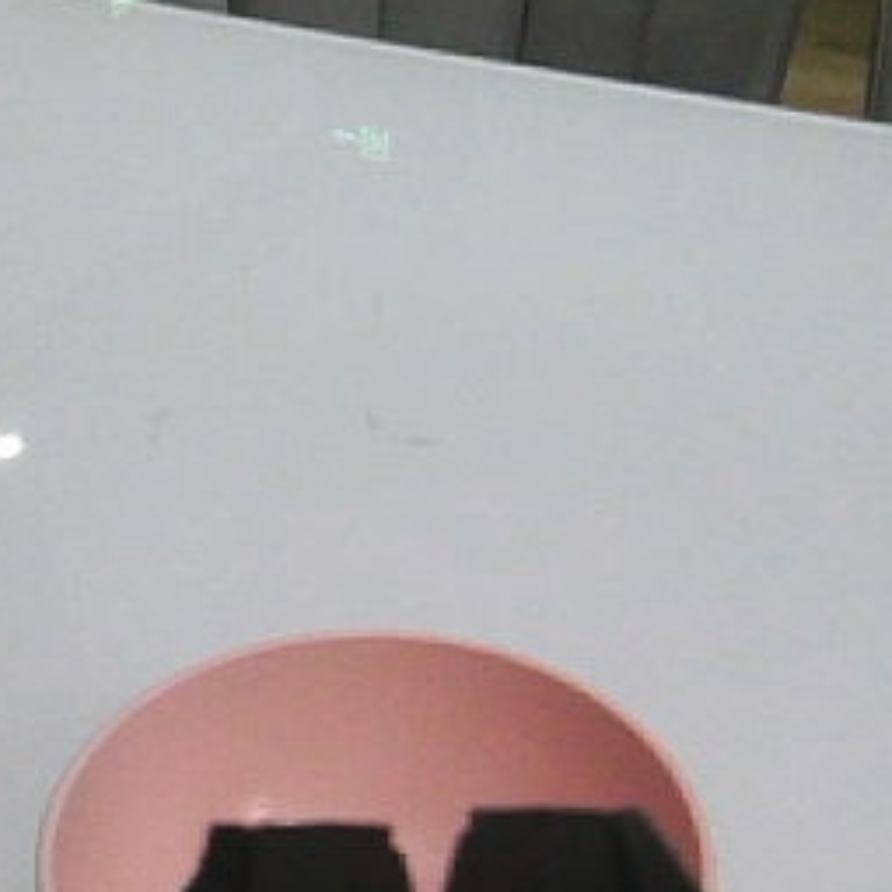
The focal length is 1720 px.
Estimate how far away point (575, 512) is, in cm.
55.7
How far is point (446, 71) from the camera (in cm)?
92.7
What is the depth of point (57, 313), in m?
0.668
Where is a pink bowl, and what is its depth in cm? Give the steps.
Pixel: (334, 732)
Opposite edges: (40, 874), (638, 725)
Span in the image = sqrt((638 - 40)^2 + (874 - 725)^2) = 616 px
True span ≈ 13.4 cm
Depth = focal length * true span / span in the image = 1720 * 13.4 / 616 = 37.4 cm
